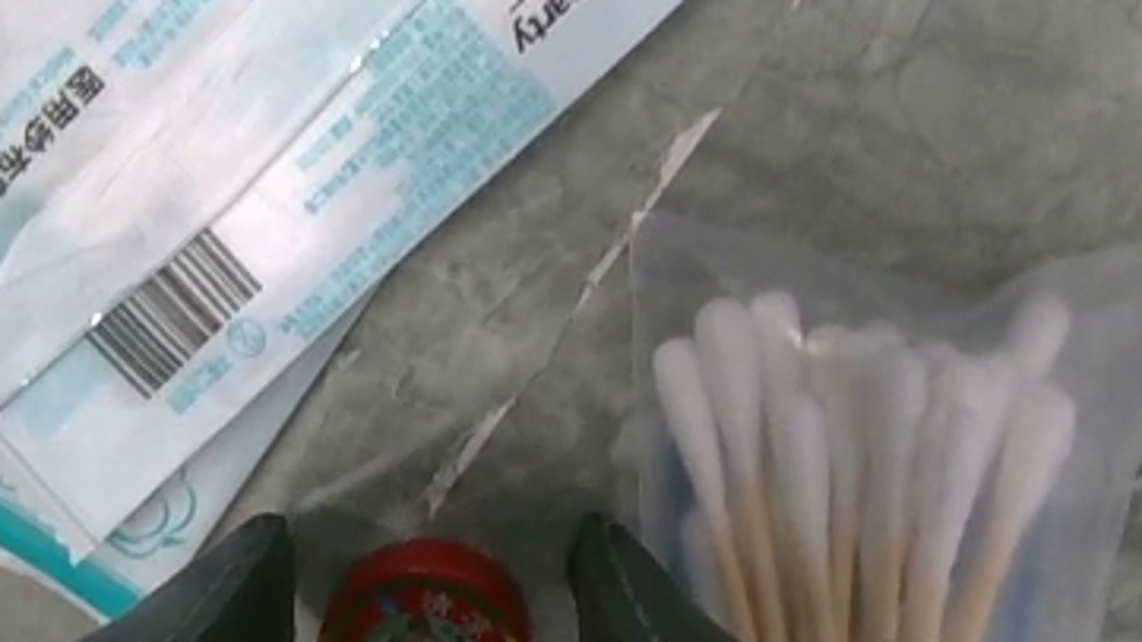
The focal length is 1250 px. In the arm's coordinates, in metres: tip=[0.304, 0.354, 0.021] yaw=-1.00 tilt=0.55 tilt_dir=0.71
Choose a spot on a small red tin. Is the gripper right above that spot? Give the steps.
Small red tin: at (428, 621)
Spot straight below the gripper: (431, 546)
Error right in the picture ≈ 0.001 m
Error up in the picture ≈ -0.006 m
Picture right, in the arm's axes = (cos(yaw), sin(yaw)) = (cos(-1.00), sin(-1.00)) = (0.540, -0.841)
Picture up, in the arm's axes = (-sin(yaw), cos(yaw)) = (0.841, 0.540)
Move = error right × picture right + error up × picture up = 0.001 × (0.540, -0.841) + (-0.006) × (0.841, 0.540) = (-0.005, -0.004) m
Target = tip + move = (0.304, 0.354) + (-0.005, -0.004) = (0.299, 0.350) m
Length of the move = √((-0.005)² + (-0.004)²) = 0.006 m
Lined up (within 0.02 m)? 0.006 < 0.02, so yes
